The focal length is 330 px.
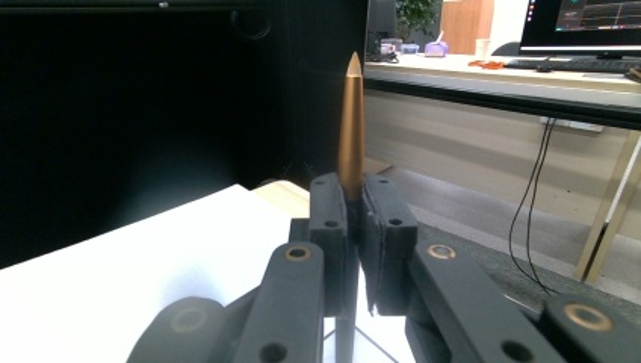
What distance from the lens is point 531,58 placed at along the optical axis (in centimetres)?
142.8

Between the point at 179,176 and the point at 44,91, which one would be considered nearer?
the point at 44,91

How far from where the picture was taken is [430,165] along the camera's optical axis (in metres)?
1.532

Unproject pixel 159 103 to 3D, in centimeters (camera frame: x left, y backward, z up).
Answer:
(59.2, -120.8, 29.0)

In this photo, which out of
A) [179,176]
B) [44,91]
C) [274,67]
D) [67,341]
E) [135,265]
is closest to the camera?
[67,341]

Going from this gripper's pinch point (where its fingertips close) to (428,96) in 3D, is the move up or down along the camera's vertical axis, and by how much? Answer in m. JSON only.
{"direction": "up", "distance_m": 0.277}

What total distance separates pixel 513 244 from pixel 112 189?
1.623 m

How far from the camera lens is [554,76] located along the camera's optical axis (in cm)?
108.9

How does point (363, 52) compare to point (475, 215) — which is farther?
point (475, 215)

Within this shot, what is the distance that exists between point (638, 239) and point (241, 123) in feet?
5.019

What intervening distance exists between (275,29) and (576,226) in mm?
1426

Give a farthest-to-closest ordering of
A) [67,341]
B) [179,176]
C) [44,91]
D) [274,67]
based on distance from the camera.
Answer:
[274,67], [179,176], [44,91], [67,341]

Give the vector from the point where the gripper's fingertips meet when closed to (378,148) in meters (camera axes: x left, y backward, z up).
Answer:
(-0.302, -1.607, 0.180)

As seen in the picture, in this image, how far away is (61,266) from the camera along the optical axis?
424mm

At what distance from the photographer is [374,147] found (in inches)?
68.41

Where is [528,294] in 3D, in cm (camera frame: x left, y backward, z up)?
(-77.9, -121.3, -41.9)

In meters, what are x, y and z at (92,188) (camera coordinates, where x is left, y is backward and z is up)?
(0.790, -1.136, -0.023)

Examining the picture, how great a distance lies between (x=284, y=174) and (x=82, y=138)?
871 mm

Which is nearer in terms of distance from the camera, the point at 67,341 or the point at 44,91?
the point at 67,341

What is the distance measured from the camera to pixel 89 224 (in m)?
1.163

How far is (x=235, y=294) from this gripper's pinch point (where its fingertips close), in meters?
0.305

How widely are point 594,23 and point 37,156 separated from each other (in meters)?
1.989

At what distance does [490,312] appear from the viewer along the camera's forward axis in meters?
0.053

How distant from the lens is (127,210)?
124.0cm

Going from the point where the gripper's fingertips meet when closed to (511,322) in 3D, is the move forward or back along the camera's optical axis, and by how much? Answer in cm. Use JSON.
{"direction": "back", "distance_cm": 6.2}

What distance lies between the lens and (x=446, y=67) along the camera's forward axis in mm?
1359

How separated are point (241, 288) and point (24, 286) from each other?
26.6 cm
